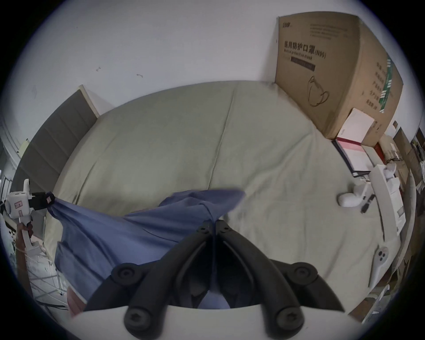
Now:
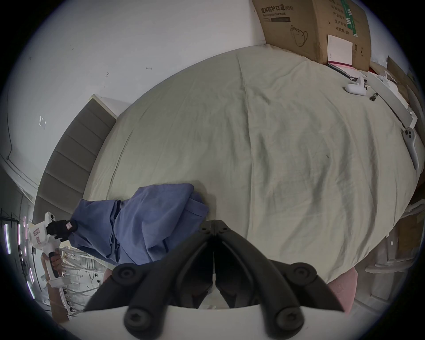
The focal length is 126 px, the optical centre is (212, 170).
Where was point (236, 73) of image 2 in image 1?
[217, 134]
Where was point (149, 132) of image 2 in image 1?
[106, 183]
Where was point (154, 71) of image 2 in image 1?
[145, 80]
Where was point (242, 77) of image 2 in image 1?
[220, 147]
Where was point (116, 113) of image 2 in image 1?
[99, 112]
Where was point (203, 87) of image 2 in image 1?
[171, 143]
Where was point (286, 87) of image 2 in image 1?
[262, 195]
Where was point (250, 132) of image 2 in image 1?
hidden
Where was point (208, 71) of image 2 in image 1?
[191, 111]
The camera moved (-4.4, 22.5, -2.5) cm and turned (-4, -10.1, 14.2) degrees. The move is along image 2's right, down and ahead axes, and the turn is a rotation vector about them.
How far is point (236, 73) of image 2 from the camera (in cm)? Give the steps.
Match in image 1: (217, 134)
Lens distortion: too large to triangulate
Depth by eye ≈ 37.7 cm
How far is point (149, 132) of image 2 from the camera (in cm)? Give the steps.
Match in image 1: (106, 183)
Lens distortion: too large to triangulate
Depth by eye ≈ 39.2 cm
